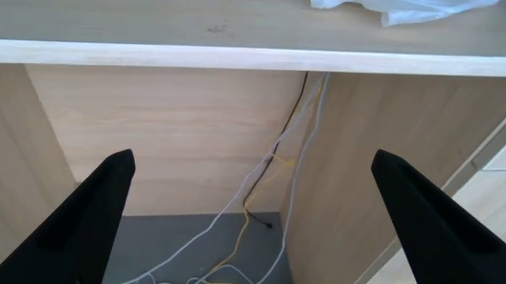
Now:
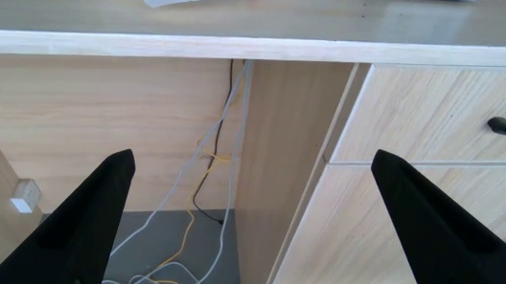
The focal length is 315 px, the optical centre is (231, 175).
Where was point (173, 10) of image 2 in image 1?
[395, 29]
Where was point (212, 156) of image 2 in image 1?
[272, 159]
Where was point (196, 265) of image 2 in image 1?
[250, 268]
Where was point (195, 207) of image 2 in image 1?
[245, 210]
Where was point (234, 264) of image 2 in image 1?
[286, 266]
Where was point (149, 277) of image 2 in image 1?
[205, 280]
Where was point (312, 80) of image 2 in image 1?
[456, 91]
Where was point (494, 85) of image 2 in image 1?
out of view
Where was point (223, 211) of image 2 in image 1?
[270, 214]
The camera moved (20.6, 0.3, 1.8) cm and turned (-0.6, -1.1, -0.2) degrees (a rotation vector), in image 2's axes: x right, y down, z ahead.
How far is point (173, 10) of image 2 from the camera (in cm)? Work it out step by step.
In image 1: (395, 29)
Lens distortion: small
With the camera's turn undone = (395, 29) rotated by (0.6, 1.1, 0.2) degrees = (404, 24)
Shift in x = 404 - 173 = 231 px
Pixels from centre = 404 - 231 = 173 px
Depth = (focal length * move right - pixels from centre * move ahead) / shift = (315 * 20.6 - 173 * 1.8) / 231 = (6489 - 311.4) / 231 = 6177.6 / 231 = 26.7 cm
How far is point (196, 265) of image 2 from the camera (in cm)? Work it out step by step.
In image 1: (250, 268)
Lens distortion: small
With the camera's turn undone = (250, 268) rotated by (0.6, 1.1, 0.2) degrees = (256, 265)
Shift in x = 256 - 196 = 60 px
Pixels from centre = 256 - 231 = 25 px
Depth = (focal length * move right - pixels from centre * move ahead) / shift = (315 * 20.6 - 25 * 1.8) / 60 = (6489 - 45) / 60 = 6444 / 60 = 107.4 cm
